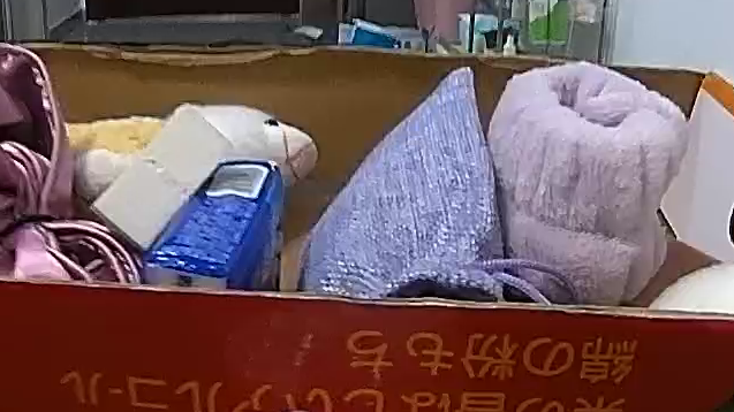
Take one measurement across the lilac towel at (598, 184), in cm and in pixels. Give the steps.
Physical size ~ 4.7 cm
Edge pixels: (495, 168), (664, 195)
Apparent size = sqrt((664 - 495)**2 + (195 - 168)**2) = 171 px
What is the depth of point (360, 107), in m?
0.374
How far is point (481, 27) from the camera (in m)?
2.087
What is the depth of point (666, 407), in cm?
17.4
